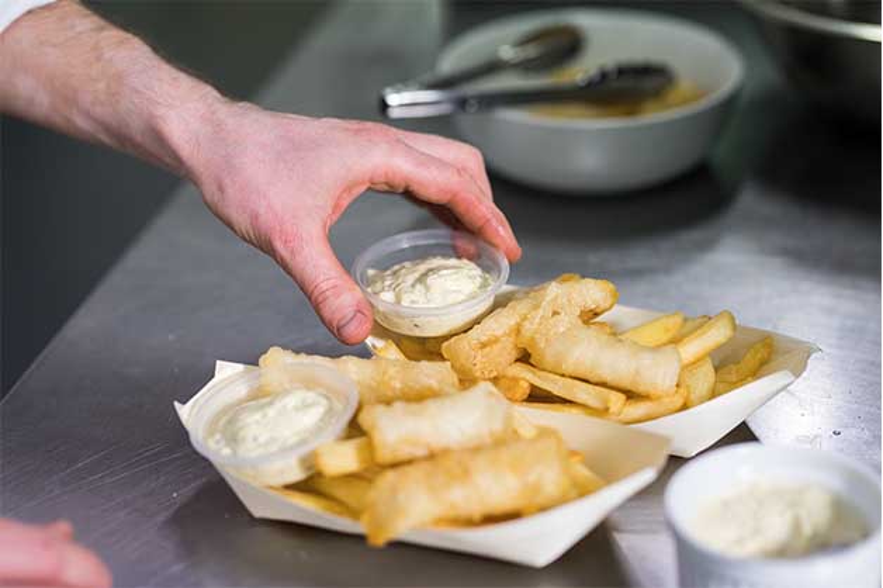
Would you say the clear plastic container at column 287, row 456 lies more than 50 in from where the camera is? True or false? False.
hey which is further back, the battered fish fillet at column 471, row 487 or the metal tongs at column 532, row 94 The metal tongs is further.
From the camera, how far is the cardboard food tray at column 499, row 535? Its depth is about 30.6 in.
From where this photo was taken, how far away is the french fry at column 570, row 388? About 33.6 in from the camera.
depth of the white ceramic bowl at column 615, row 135 It's about 45.2 in away.
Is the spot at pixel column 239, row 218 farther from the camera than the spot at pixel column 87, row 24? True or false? False.
